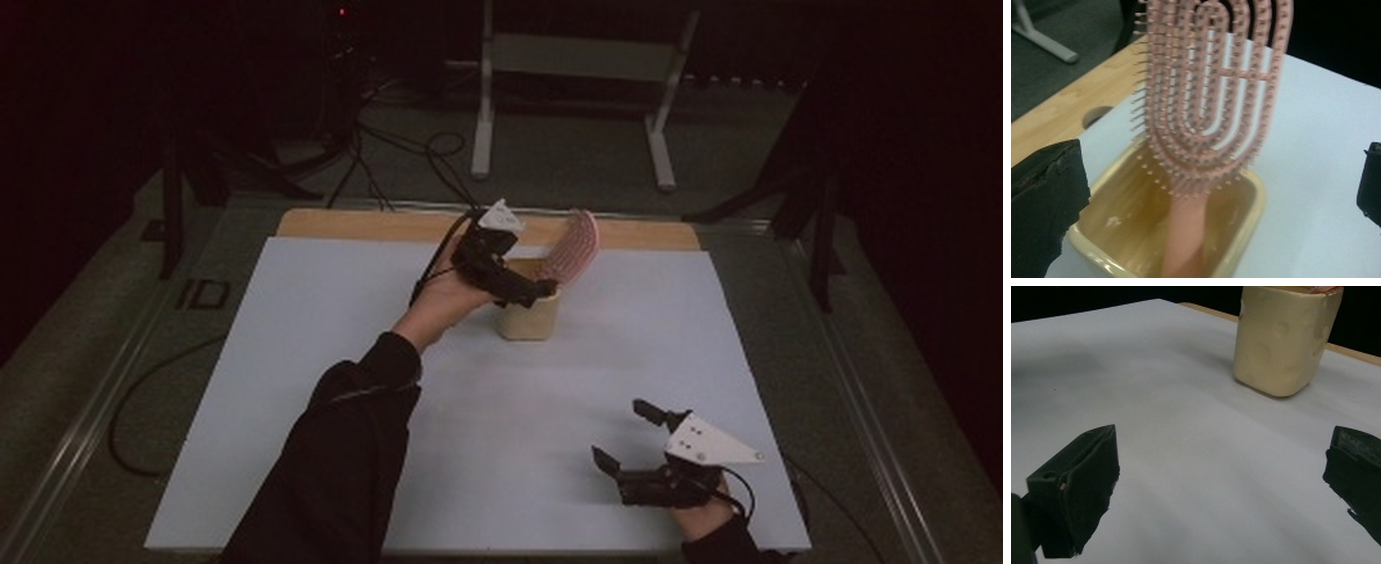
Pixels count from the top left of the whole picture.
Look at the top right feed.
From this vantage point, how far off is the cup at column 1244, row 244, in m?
approximately 0.134 meters

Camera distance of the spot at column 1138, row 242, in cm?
approximately 21.9 centimeters

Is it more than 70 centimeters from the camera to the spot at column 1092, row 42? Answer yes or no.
yes

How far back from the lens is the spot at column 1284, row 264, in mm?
approximately 233 millimeters

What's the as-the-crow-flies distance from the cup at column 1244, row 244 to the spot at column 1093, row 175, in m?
approximately 0.194 meters

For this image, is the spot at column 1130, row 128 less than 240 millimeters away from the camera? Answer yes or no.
no

